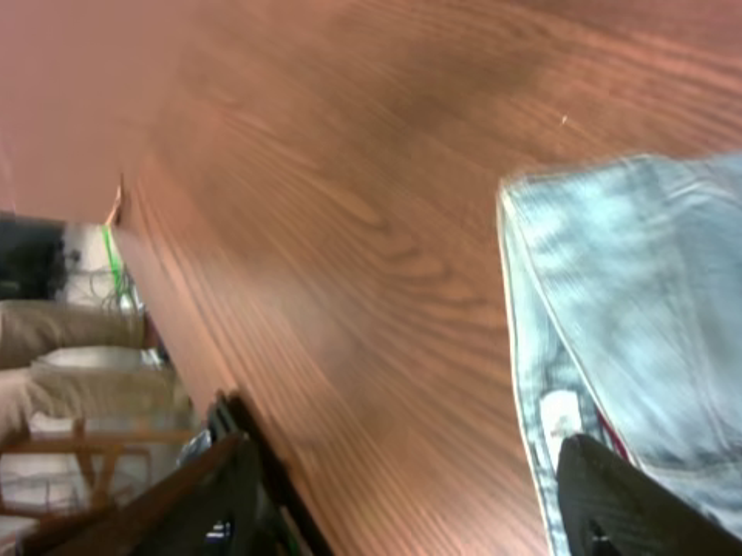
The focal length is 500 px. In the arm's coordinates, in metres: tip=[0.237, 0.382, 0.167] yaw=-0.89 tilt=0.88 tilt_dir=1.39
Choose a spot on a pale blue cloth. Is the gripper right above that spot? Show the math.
Pale blue cloth: at (705, 272)
Spot straight below the gripper: (638, 414)
Offset right in the image ~ 0.031 m
Offset up in the image ~ 0.061 m
Image right, in the arm's axes = (cos(yaw), sin(yaw)) = (cos(-0.89), sin(-0.89)) = (0.629, -0.777)
Image up, in the arm's axes = (-sin(yaw), cos(yaw)) = (0.777, 0.629)
Move = offset right * image right + offset up * image up = 0.031 * (0.629, -0.777) + 0.061 * (0.777, 0.629) = (0.067, 0.014) m
New position = tip + move = (0.237, 0.382) + (0.067, 0.014) = (0.304, 0.396) m
Length of the move = sqrt(0.067**2 + 0.014**2) = 0.068 m
Lined up (within 0.02 m)? 0.068 >= 0.02, so no
